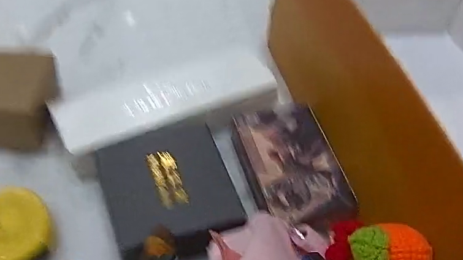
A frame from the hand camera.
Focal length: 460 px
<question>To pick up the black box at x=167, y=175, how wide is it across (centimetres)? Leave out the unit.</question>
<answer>6.5</answer>
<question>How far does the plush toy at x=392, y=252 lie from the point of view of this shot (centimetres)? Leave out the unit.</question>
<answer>18.4</answer>
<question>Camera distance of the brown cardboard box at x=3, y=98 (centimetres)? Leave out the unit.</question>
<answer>23.5</answer>
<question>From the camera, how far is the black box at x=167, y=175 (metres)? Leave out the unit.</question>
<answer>0.231</answer>
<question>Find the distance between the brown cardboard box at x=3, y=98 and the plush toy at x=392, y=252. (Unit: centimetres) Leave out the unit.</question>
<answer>22.1</answer>
